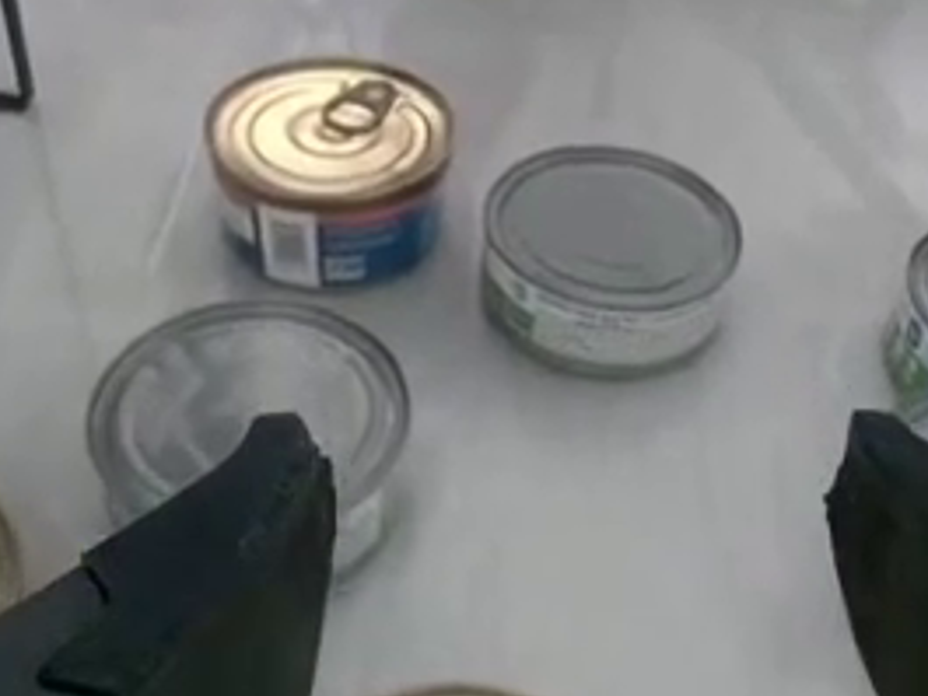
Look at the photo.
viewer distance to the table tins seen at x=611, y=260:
36.9 cm.
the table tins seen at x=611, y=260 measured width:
8.3 cm.
